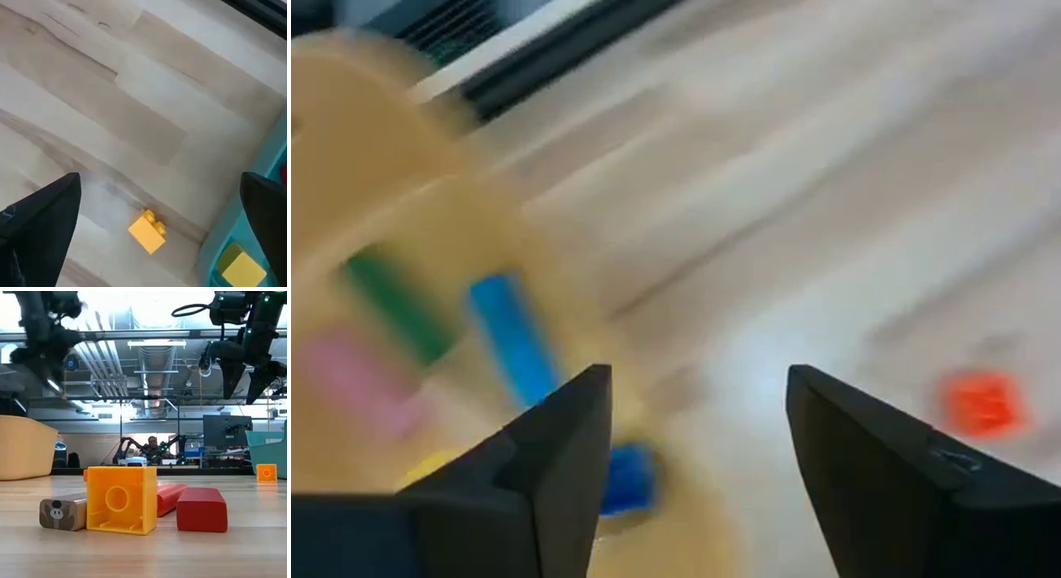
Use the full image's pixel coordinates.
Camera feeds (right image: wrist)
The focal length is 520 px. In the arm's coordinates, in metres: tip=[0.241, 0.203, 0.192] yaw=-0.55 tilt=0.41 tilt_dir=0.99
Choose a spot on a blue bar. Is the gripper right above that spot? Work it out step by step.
Blue bar: at (510, 336)
Where the gripper would land: (668, 345)
Error right in the image ~ -0.090 m
Error up in the image ~ 0.006 m
Image right, in the arm's axes = (cos(yaw), sin(yaw)) = (cos(-0.55), sin(-0.55)) = (0.853, -0.523)
Image up, in the arm's axes = (-sin(yaw), cos(yaw)) = (0.523, 0.853)
Move = error right * image right + error up * image up = -0.090 * (0.853, -0.523) + 0.006 * (0.523, 0.853) = (-0.074, 0.052) m
Goal = tip + move = (0.241, 0.203) + (-0.074, 0.052) = (0.167, 0.255) m
Length of the move = sqrt((-0.074)**2 + 0.052**2) = 0.090 m
Lined up (within 0.02 m)? 0.090 >= 0.02, so no
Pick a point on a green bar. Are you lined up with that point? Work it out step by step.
Green bar: at (394, 305)
Where the gripper would land: (668, 345)
Error right in the image ~ -0.156 m
Error up in the image ~ 0.023 m
Image right, in the arm's axes = (cos(yaw), sin(yaw)) = (cos(-0.55), sin(-0.55)) = (0.853, -0.523)
Image up, in the arm's axes = (-sin(yaw), cos(yaw)) = (0.523, 0.853)
Move = error right * image right + error up * image up = -0.156 * (0.853, -0.523) + 0.023 * (0.523, 0.853) = (-0.121, 0.101) m
Goal = tip + move = (0.241, 0.203) + (-0.121, 0.101) = (0.120, 0.304) m
Length of the move = sqrt((-0.121)**2 + 0.101**2) = 0.158 m
Lined up (within 0.02 m)? 0.158 >= 0.02, so no
